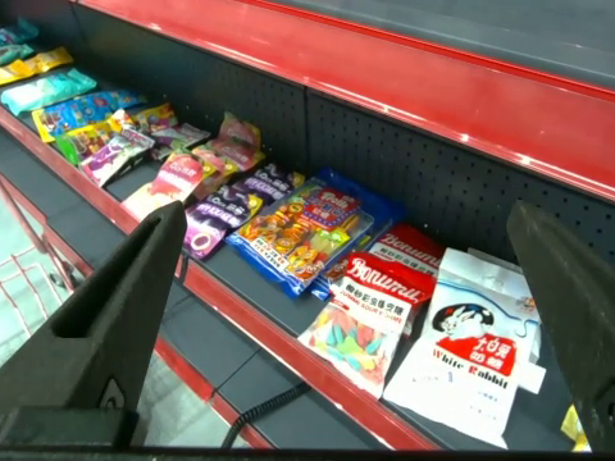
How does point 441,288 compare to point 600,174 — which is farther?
point 441,288

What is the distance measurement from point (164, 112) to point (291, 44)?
840mm

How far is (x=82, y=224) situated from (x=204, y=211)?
0.810 meters

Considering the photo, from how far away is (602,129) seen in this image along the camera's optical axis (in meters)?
0.174

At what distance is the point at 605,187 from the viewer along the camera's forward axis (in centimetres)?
17.7

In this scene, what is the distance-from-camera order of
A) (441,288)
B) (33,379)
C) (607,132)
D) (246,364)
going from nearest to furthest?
1. (33,379)
2. (607,132)
3. (441,288)
4. (246,364)

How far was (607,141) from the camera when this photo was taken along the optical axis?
17.3cm

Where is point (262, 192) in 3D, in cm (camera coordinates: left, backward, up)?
(8.1, -76.8, 6.7)

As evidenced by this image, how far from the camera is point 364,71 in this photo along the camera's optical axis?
236 millimetres

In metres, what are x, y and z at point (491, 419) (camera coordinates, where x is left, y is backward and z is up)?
(-0.206, -0.470, -0.212)

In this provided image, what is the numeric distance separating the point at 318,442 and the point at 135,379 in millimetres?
831

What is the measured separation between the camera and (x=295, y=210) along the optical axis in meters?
0.701

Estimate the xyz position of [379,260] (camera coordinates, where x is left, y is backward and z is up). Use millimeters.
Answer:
(-106, -611, -44)

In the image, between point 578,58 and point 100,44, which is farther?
point 100,44

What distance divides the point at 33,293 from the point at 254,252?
0.957m

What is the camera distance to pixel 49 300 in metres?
1.228

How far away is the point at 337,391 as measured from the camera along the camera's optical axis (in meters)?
0.543

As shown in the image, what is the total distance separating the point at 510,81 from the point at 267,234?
1.645 ft

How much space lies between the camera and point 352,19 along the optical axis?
0.240 metres

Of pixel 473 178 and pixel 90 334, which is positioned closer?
pixel 90 334

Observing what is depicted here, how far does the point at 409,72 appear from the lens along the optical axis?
0.722 feet

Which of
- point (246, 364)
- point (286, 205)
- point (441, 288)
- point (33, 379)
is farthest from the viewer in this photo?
point (246, 364)

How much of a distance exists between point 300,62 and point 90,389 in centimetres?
23.2
